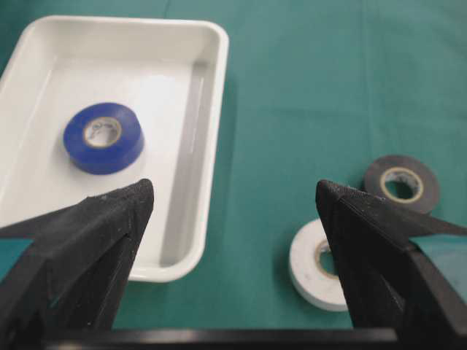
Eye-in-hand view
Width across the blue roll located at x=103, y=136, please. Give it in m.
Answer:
About 0.073 metres
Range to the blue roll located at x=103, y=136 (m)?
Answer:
About 0.468 metres
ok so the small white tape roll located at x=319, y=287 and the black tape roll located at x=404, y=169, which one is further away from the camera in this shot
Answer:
The black tape roll
